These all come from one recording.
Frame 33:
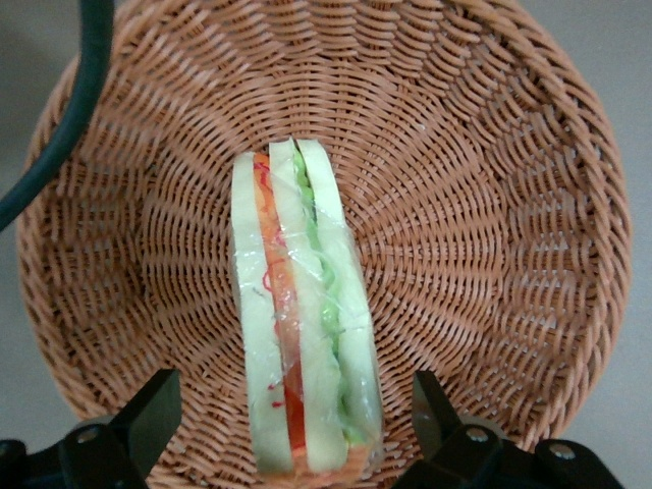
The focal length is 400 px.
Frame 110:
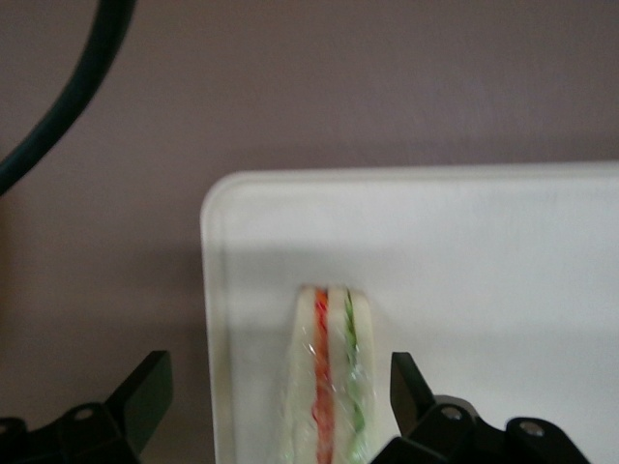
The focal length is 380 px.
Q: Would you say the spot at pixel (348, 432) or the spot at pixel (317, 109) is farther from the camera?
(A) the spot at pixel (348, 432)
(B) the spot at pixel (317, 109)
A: (B) the spot at pixel (317, 109)
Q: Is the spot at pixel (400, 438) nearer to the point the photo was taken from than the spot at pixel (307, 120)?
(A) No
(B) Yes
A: (B) Yes
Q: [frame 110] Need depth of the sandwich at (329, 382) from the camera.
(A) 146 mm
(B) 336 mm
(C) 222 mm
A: (C) 222 mm
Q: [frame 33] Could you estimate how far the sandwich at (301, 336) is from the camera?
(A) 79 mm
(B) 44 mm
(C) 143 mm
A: (C) 143 mm
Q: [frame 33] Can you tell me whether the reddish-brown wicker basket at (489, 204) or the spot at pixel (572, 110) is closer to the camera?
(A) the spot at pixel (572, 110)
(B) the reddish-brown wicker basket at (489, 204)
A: (A) the spot at pixel (572, 110)
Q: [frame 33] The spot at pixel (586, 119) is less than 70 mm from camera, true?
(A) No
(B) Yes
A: (A) No
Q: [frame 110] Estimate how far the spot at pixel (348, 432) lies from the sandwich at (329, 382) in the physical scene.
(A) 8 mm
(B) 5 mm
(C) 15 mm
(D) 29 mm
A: (D) 29 mm
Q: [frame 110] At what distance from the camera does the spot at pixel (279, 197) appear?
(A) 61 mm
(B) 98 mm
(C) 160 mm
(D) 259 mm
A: (D) 259 mm
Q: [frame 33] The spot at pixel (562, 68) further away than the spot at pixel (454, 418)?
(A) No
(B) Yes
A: (B) Yes
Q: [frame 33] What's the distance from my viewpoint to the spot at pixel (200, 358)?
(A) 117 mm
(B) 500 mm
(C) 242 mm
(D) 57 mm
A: (C) 242 mm
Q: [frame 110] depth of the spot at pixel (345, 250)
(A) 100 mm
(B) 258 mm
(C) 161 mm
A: (B) 258 mm
